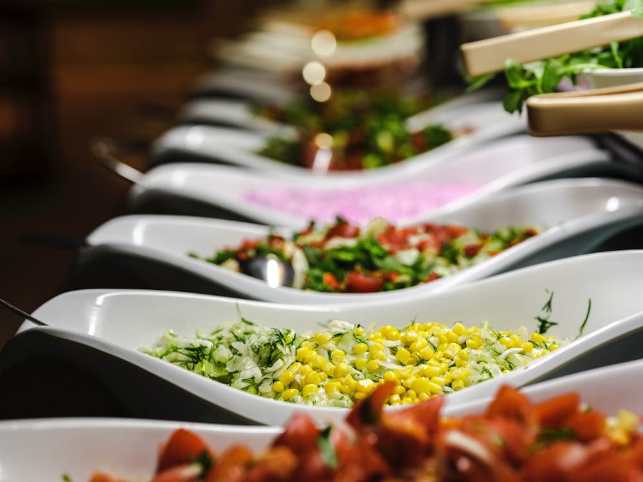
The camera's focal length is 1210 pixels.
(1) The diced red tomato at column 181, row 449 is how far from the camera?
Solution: Looks like 0.532 m.
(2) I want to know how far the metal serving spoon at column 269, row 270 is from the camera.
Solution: Estimated at 0.740 m.
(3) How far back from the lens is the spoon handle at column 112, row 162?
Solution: That's 0.871 m.
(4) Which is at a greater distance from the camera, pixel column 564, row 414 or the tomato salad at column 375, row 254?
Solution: the tomato salad at column 375, row 254
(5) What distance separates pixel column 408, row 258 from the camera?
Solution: Somewhere near 0.760 m.
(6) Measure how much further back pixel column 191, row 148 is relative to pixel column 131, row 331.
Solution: Pixel column 191, row 148 sits 0.344 m further back.
